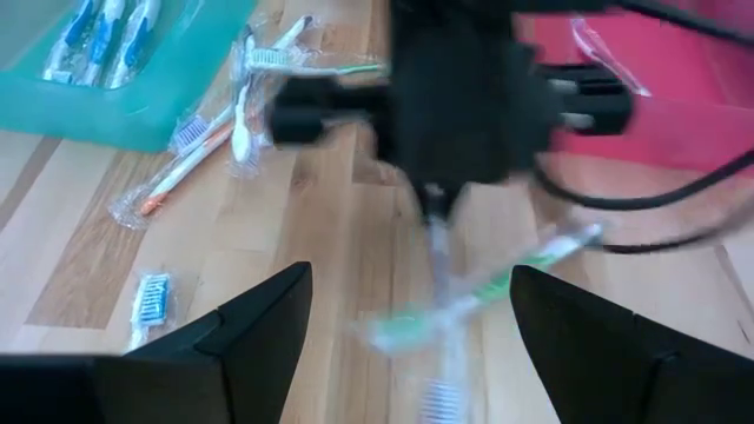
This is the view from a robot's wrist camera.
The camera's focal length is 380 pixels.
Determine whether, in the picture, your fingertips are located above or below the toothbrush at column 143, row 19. below
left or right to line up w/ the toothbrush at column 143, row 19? left
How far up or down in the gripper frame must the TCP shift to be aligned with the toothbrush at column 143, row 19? 3.9 in up
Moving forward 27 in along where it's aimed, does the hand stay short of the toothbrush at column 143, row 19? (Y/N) N
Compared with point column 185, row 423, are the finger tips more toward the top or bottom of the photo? top
